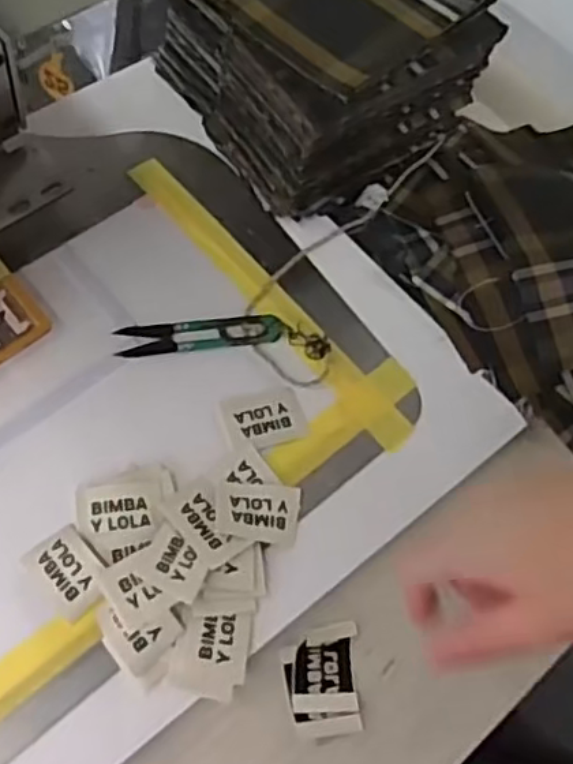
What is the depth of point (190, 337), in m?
0.499
